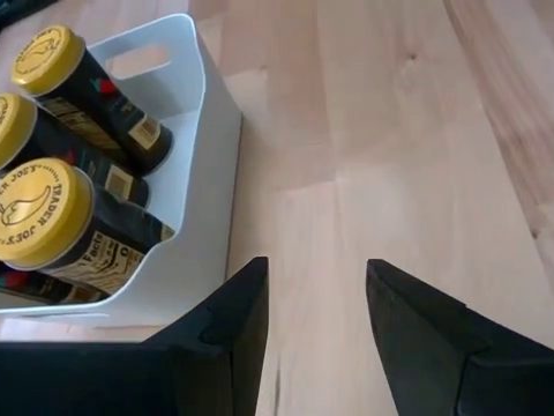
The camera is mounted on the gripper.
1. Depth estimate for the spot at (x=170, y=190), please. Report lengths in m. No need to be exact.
The depth is 0.29 metres.
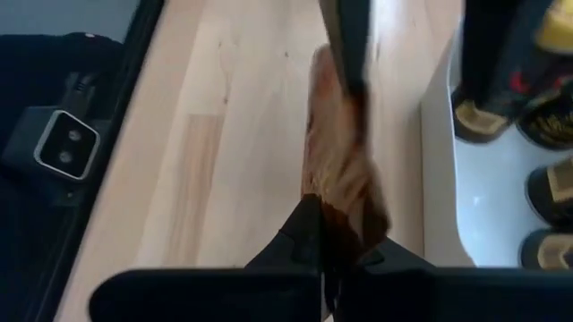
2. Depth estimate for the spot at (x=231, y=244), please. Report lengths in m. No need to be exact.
The depth is 0.22 metres.
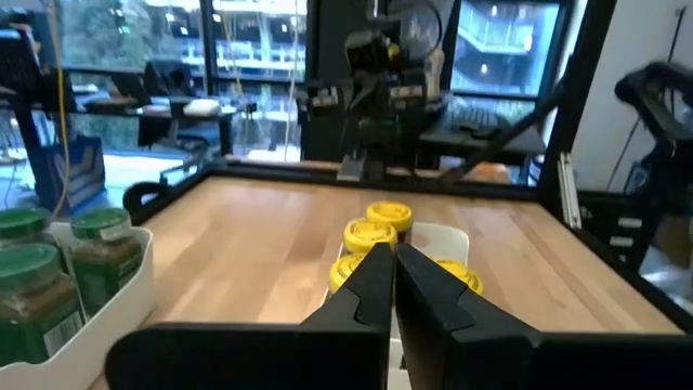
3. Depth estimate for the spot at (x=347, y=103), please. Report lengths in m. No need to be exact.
The depth is 0.49 metres.
